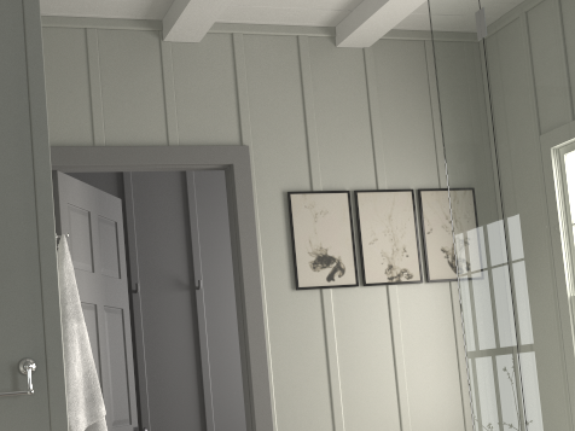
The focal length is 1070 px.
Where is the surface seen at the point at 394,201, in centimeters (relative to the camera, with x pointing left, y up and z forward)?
(-52, 7, 515)

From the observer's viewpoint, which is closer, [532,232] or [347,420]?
[532,232]

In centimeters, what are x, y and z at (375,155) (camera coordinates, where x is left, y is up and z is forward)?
(-43, 29, 517)

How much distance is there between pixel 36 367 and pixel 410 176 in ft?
7.68

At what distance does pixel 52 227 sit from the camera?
11.8ft

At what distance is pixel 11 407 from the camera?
3.44 meters

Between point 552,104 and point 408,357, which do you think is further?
point 408,357

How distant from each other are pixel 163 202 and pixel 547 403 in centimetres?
363

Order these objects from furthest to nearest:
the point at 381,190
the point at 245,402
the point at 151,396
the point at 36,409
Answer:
the point at 151,396
the point at 381,190
the point at 245,402
the point at 36,409

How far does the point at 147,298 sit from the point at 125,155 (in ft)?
4.81

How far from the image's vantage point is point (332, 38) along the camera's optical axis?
521cm

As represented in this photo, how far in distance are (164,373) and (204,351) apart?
257 millimetres

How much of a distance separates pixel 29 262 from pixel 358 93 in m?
2.18

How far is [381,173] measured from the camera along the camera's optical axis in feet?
16.9

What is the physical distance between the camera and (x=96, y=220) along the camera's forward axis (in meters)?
5.09

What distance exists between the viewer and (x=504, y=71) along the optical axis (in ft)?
9.94

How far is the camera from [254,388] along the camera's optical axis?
475cm

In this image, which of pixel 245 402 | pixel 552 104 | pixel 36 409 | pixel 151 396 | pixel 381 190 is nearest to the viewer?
pixel 552 104

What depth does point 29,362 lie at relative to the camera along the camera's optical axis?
11.3 ft

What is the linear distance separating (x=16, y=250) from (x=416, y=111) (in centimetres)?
241

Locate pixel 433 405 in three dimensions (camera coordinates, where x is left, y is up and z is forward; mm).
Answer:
(-696, -907, 5044)

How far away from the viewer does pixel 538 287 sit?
9.48 ft

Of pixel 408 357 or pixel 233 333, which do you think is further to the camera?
pixel 233 333
